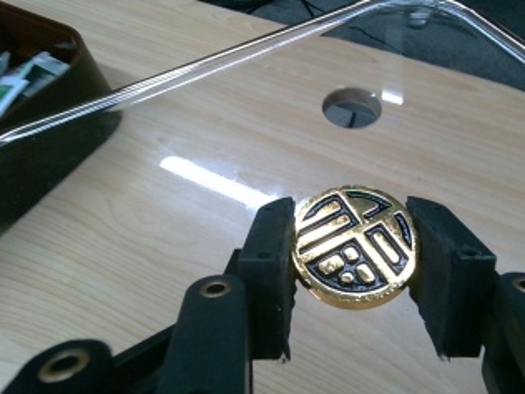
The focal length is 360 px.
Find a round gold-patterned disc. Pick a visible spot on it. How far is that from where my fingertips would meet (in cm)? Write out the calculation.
Where the fingertips would meet: at (346, 220), depth ~ 11.2 cm
Round gold-patterned disc: at (354, 250), depth ~ 8.4 cm
Ahead = object depth - fingertip depth = 8.4 - 11.2 = -2.8 cm
Right of the fingertips ~ 0.0 cm
Down from the fingertips ~ 0.5 cm
Distance = sqrt(ahead**2 + right**2 + down**2) = sqrt((-2.8)**2 + 0.0**2 + 0.5**2) = 2.8 cm
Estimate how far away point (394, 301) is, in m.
0.216
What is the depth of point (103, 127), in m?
0.280
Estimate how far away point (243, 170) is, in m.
0.269
